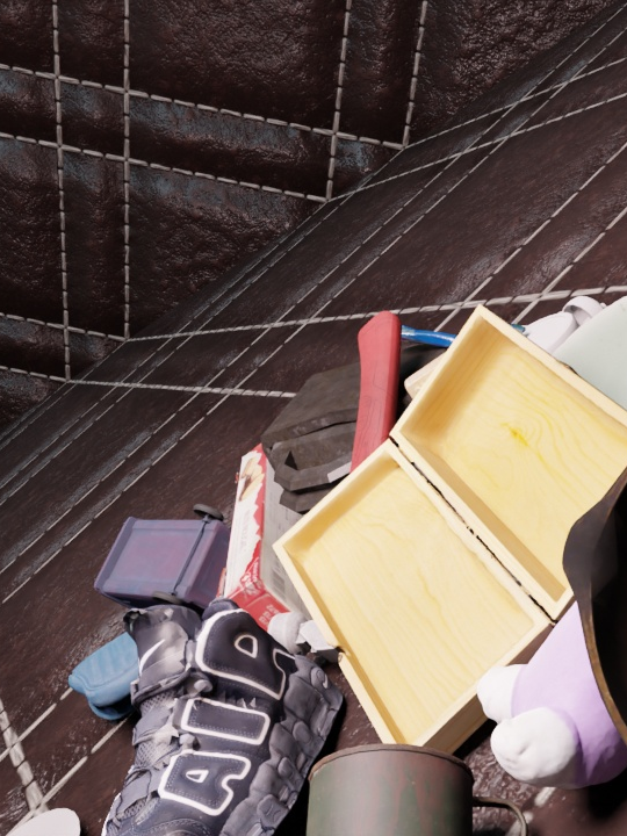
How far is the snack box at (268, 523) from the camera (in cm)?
98.7
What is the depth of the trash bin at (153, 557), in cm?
103.0
